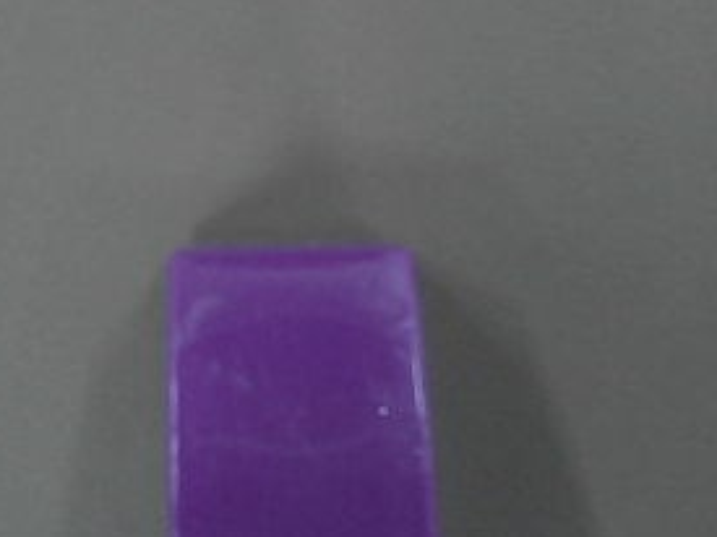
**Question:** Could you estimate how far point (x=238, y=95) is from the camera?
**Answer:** 0.174m

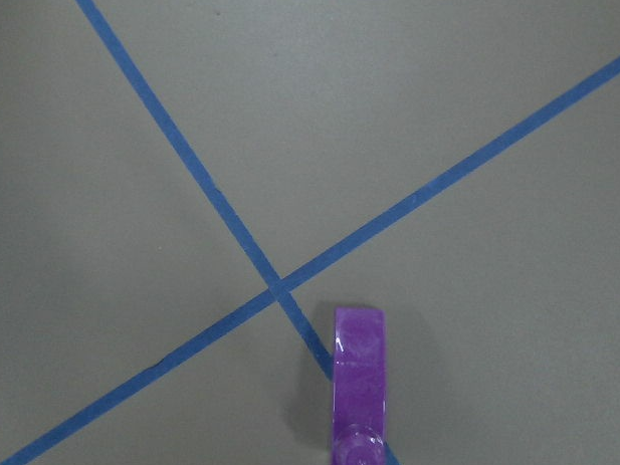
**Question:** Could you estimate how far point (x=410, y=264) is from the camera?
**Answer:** 0.311m

